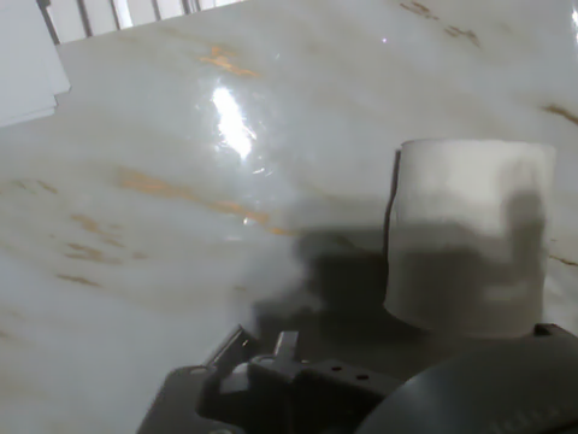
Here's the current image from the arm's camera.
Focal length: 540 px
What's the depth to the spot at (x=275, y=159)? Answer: 37.3 cm from the camera.
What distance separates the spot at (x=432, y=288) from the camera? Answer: 30.0 cm from the camera.
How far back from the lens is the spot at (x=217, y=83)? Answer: The depth is 36.7 cm.
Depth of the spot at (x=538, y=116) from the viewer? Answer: Depth: 37.8 cm.
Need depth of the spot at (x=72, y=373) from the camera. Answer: Somewhere near 37.8 cm.
